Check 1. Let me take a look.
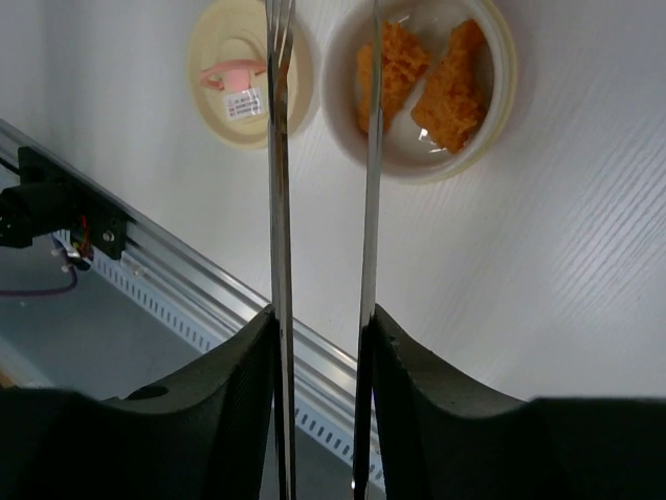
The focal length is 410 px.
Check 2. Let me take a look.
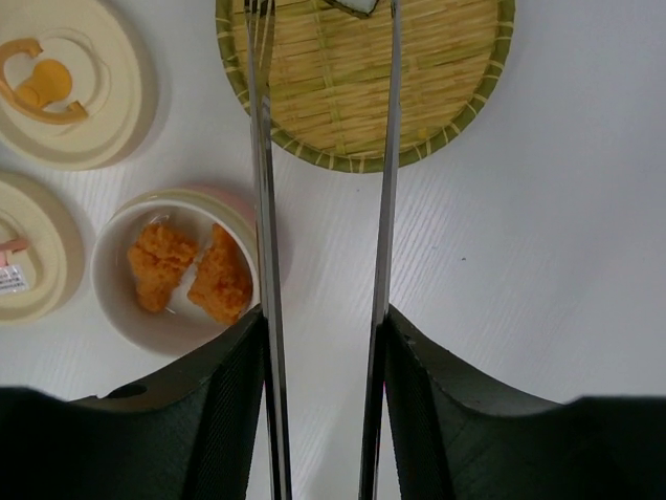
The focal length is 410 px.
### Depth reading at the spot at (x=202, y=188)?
Approx. 28 cm.

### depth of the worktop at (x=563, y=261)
Approx. 31 cm.

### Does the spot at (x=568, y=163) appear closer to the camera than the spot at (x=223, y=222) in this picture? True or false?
False.

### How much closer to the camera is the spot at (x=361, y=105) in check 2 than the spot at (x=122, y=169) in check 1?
19 cm.

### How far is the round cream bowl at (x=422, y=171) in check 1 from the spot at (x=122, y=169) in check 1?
Approx. 36 cm.

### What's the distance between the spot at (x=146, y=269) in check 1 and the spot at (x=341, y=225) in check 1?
Approx. 28 cm.

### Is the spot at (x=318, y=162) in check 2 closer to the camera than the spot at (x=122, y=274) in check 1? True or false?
True.

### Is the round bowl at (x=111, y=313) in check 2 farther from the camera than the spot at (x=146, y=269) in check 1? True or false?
False.

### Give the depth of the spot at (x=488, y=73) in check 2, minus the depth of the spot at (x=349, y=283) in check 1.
-11 cm.

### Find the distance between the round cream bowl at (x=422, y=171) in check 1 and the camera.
Approx. 25 cm.

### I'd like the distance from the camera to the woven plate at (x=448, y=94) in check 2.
Approx. 26 cm.

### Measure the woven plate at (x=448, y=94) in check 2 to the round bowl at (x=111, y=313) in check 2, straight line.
Approx. 26 cm.

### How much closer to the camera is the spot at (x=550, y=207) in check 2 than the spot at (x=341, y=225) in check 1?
5 cm.

